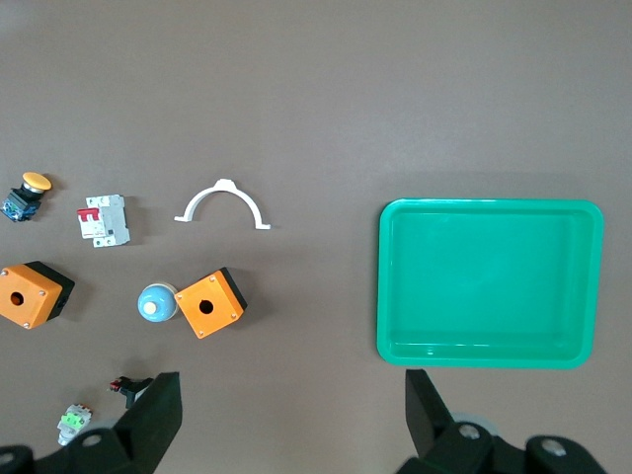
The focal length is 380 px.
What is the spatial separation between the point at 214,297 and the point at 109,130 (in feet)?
1.049

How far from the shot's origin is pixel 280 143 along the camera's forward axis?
1.955 ft

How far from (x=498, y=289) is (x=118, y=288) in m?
0.623

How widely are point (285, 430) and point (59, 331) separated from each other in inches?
16.79

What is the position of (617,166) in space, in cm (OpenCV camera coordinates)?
(45.5, -11.0, 57.5)

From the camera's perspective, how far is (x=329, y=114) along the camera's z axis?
23.10 inches

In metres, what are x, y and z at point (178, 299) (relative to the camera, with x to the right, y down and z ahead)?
(-0.209, 0.091, 0.570)

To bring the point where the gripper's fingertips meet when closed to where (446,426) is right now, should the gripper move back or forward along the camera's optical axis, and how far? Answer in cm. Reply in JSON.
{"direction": "back", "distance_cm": 5.2}

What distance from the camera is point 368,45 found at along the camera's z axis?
0.571m

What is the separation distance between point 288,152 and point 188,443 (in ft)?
1.756

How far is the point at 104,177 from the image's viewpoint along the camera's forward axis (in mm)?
617

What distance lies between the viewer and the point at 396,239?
1.986 feet

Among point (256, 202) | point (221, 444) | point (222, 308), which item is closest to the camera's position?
point (222, 308)

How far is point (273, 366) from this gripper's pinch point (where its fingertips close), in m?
0.509

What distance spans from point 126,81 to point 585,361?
32.98 inches

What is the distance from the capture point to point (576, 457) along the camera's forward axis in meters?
0.091

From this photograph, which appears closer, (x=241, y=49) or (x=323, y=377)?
(x=241, y=49)

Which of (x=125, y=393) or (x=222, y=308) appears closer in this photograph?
(x=222, y=308)

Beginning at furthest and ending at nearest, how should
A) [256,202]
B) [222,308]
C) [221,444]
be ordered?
[221,444] > [256,202] > [222,308]

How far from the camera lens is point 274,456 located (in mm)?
665

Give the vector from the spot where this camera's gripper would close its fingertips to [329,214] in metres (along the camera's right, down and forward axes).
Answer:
(0.028, -0.097, 0.443)

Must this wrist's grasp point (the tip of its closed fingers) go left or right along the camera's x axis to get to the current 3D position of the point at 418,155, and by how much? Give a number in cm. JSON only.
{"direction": "right", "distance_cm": 16.5}

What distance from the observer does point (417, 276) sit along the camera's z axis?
61.2 cm

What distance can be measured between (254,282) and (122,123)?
0.329 meters

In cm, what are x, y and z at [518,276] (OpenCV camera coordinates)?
(31.8, 5.9, 60.3)

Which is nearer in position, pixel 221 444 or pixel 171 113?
pixel 171 113

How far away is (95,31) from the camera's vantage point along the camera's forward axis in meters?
0.588
